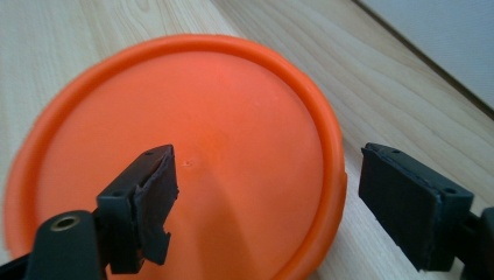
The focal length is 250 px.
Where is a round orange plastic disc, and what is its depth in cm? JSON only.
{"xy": [200, 92], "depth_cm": 14.0}
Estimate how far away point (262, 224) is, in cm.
9.8
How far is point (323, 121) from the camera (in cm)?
11.3
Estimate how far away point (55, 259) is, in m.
0.050
